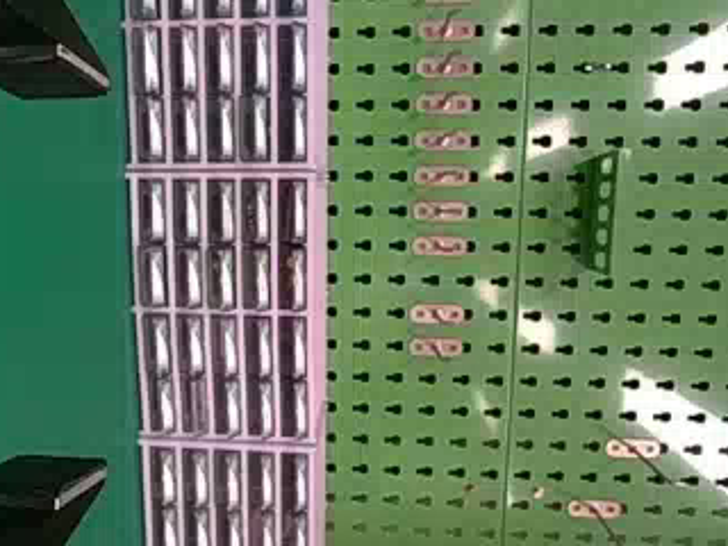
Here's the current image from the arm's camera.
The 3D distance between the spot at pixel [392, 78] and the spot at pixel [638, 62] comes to 33.4 cm.
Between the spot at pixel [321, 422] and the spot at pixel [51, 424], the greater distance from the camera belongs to the spot at pixel [321, 422].
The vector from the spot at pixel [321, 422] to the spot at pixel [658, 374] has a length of 49.2 cm.
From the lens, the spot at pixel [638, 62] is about 68.0 cm away.
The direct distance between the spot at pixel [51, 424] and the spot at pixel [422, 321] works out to 47.7 cm.
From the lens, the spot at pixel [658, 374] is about 72.3 cm away.
